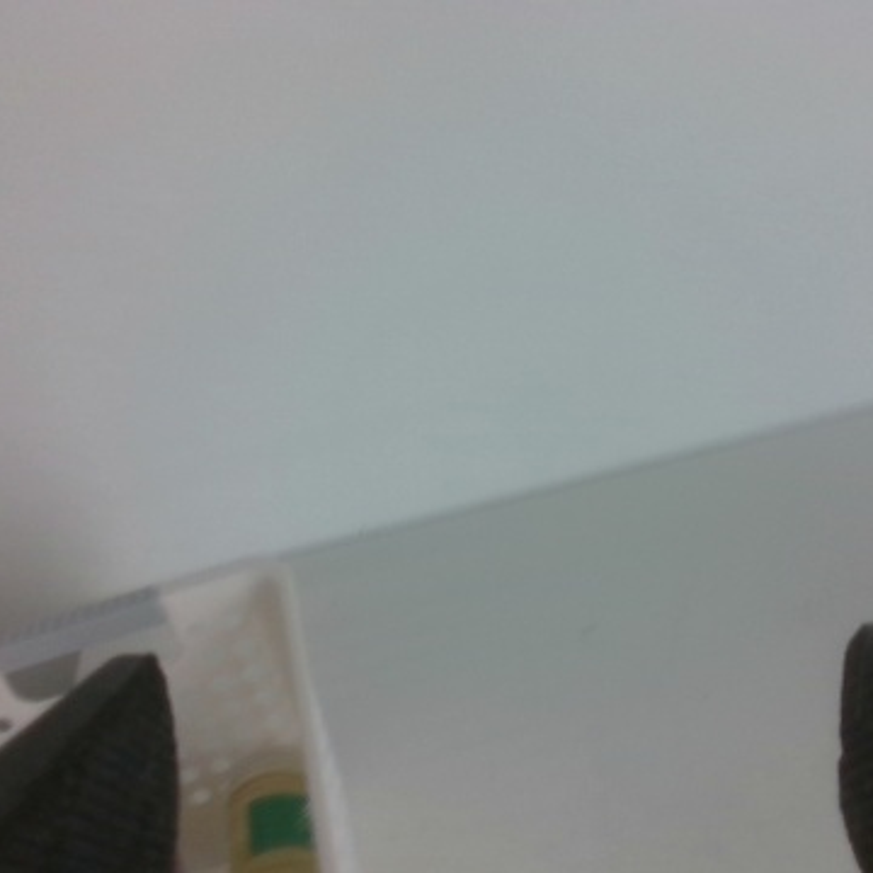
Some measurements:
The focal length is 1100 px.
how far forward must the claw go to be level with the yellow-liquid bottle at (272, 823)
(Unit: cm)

Close to 27.4 centimetres.

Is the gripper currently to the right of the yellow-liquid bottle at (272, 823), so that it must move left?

Yep.

